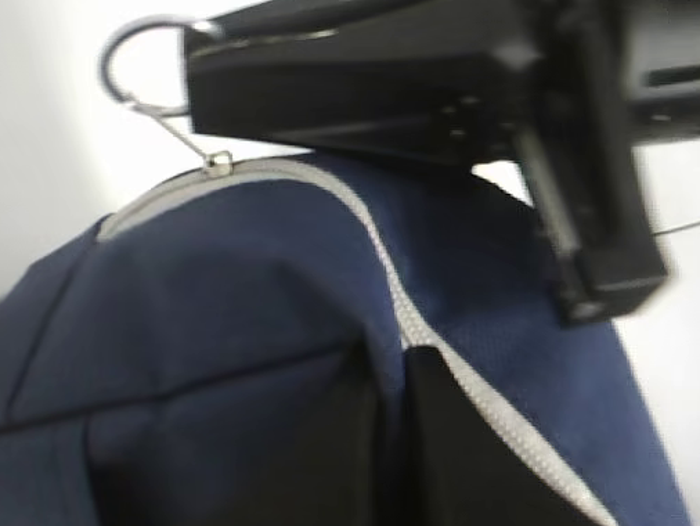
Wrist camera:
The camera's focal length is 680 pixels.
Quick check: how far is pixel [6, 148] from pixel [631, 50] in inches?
About 12 inches, straight-line.
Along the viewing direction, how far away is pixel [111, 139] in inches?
The camera is 14 inches from pixel [111, 139].
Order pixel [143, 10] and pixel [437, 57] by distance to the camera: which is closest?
Pixel [437, 57] is nearer.
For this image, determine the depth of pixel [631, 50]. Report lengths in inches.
5 inches or so.
